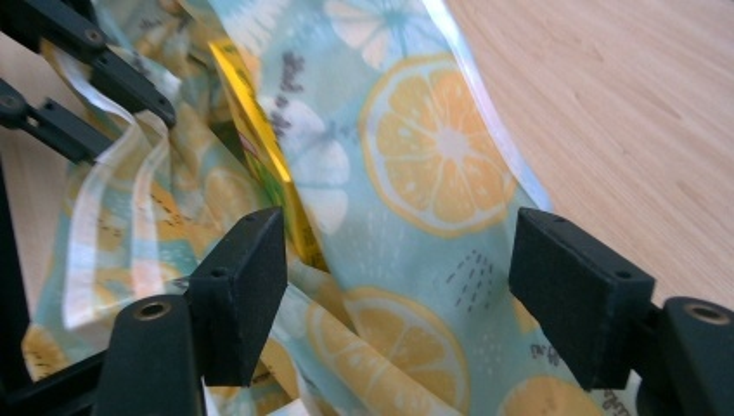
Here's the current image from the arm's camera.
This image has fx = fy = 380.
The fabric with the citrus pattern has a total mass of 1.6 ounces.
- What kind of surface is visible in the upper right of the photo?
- light wood-grain surface
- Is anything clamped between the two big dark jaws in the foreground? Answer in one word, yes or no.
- No
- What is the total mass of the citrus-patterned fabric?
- 1.6 ounces
- Is distance camera to the point at 729,229 smaller than 140 mm? Return JSON.
- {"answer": false}
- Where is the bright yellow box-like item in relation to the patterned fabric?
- inside its folds
